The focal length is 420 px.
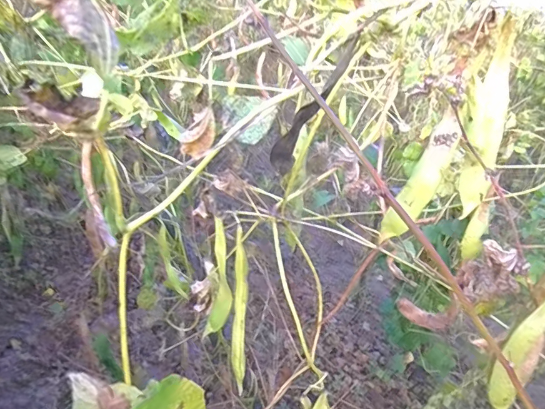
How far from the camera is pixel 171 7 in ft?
1.206

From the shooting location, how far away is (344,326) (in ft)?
7.278

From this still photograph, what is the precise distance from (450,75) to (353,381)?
1.865 meters

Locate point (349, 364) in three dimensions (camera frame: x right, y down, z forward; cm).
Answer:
(37.4, 77.5, 203.3)

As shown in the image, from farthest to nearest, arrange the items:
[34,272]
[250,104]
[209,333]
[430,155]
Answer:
[34,272], [250,104], [209,333], [430,155]

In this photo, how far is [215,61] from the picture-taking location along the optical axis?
43.5 cm

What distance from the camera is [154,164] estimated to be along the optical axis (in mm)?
692

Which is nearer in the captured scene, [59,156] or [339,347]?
[59,156]

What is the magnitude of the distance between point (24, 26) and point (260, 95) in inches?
12.66

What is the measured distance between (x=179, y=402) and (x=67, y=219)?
8.431 ft

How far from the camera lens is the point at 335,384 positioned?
6.178 ft

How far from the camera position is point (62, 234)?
2600 mm

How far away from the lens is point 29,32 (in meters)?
0.571

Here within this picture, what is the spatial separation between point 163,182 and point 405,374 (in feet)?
5.389

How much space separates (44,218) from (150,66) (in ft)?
8.134

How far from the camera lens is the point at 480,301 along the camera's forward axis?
430 mm

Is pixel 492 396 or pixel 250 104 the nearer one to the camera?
pixel 492 396

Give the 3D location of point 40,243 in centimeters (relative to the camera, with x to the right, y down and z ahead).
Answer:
(-134.3, 22.8, 256.5)

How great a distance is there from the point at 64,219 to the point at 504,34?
2.625m

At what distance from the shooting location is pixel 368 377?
6.295 feet

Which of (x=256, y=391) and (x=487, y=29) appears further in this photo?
(x=256, y=391)

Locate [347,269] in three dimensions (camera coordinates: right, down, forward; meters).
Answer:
(0.504, 0.438, 2.807)

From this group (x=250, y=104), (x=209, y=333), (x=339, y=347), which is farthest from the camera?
(x=339, y=347)
